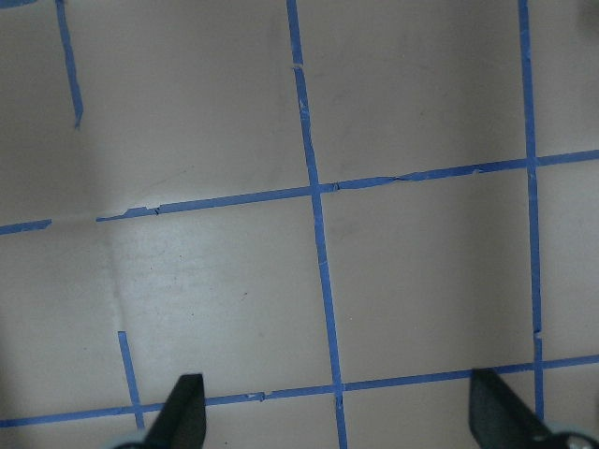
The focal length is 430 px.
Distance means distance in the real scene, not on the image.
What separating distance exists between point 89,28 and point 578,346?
0.657 m

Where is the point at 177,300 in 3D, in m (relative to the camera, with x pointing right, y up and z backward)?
(-0.144, -0.087, -0.509)

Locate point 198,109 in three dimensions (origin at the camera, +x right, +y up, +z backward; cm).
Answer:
(-11.0, 12.5, -46.8)

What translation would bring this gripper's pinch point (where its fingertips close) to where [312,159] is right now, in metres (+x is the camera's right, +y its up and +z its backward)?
(0.000, 0.131, -0.317)

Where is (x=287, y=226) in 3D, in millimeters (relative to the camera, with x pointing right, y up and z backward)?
(-15, -1, -491)

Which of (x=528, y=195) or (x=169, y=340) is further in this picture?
(x=169, y=340)

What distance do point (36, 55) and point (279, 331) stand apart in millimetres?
403

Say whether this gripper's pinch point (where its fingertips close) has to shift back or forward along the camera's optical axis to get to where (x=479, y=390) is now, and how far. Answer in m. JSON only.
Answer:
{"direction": "back", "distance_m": 0.024}

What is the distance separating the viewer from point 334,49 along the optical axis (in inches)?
17.90

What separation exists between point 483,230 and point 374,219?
4.84 inches

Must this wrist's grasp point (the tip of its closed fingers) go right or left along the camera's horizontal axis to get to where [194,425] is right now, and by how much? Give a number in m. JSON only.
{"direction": "left", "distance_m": 0.045}

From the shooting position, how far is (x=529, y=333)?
0.511 m

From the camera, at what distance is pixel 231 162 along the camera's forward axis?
0.478 m

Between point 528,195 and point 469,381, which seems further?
point 469,381

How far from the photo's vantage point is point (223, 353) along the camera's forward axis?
520 millimetres

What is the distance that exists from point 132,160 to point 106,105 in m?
0.064

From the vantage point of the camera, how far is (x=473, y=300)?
1.656 feet

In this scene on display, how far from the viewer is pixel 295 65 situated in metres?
0.458

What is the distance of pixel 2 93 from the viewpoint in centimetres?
46.8

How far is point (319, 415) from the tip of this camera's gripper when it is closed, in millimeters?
413

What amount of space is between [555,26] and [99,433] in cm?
70.1

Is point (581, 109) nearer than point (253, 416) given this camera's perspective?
Yes

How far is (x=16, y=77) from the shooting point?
46.5 cm

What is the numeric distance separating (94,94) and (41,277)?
0.220 m

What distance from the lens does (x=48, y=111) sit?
1.546 feet
